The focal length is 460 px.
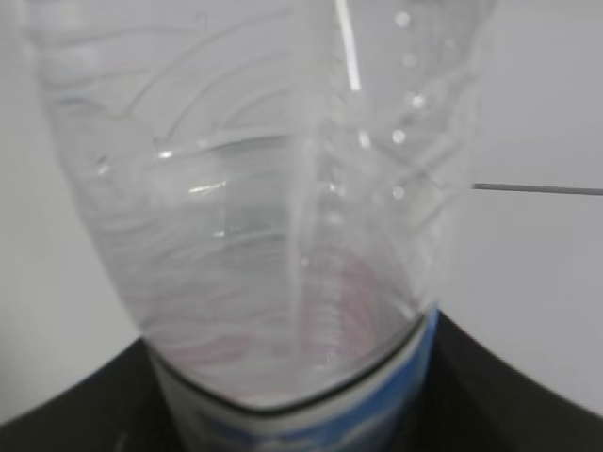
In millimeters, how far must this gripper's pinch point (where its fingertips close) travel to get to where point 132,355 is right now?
48

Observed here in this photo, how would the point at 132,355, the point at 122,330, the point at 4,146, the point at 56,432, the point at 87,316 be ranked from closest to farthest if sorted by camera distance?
the point at 56,432 < the point at 132,355 < the point at 4,146 < the point at 87,316 < the point at 122,330

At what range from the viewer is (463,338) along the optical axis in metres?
0.09

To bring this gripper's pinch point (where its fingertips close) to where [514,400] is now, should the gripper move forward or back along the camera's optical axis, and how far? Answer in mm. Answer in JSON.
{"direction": "back", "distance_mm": 54}

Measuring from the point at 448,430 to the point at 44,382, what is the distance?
290mm

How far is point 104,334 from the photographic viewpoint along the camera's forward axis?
357 mm

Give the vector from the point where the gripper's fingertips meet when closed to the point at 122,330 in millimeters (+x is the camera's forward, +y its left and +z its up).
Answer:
(265, 149, -75)

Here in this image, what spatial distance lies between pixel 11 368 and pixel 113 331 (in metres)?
0.12

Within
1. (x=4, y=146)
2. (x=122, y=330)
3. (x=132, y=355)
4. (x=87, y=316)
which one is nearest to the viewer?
(x=132, y=355)

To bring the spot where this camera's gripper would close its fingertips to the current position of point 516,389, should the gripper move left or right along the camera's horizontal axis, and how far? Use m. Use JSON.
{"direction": "right", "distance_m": 0.033}

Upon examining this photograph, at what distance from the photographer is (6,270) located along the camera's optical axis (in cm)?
25.2

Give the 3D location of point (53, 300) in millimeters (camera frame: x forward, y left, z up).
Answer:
(293, 157, -58)

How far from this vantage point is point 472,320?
0.31 m

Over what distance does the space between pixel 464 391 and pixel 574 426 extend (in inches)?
0.58

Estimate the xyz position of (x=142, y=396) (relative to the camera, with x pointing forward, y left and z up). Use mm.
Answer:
(70, 24, -28)

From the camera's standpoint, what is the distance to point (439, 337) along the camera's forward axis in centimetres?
8.7

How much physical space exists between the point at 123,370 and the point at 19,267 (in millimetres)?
226

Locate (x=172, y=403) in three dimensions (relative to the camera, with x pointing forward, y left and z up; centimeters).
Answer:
(8.0, 2.2, -3.3)

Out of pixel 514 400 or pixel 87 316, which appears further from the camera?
pixel 87 316

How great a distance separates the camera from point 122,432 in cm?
6.0

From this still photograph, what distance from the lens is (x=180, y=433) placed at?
0.08 meters

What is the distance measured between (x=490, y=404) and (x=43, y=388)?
29.7cm

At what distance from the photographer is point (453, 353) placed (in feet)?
0.27

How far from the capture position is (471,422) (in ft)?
0.20

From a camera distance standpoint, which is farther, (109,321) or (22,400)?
(109,321)

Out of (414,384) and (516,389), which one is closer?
(516,389)

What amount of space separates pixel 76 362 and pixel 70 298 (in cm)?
4.6
